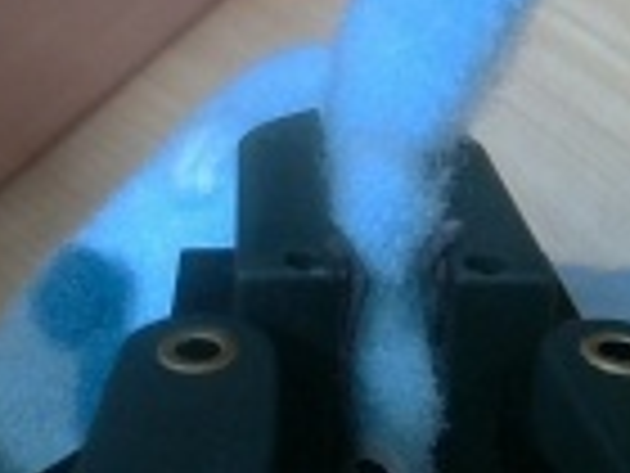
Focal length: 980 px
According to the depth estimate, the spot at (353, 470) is 3.2 inches from the camera.
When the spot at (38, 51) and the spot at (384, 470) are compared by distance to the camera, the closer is the spot at (384, 470).
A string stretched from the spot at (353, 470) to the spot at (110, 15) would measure 9.4 inches.
